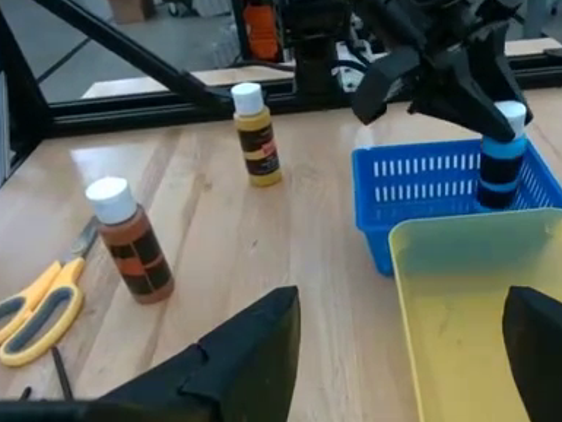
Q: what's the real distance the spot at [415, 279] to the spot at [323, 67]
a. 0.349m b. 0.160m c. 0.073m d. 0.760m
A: a. 0.349m
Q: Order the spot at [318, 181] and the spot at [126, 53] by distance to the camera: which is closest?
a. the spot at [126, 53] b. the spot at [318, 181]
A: b. the spot at [318, 181]
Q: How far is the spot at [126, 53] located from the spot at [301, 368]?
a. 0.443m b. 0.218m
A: a. 0.443m
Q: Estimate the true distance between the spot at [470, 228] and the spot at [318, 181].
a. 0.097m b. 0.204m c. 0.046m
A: b. 0.204m
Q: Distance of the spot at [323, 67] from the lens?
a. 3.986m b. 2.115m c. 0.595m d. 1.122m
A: c. 0.595m
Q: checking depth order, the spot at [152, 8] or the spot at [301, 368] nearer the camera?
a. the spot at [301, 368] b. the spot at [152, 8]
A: a. the spot at [301, 368]
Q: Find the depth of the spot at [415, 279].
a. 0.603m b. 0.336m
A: b. 0.336m
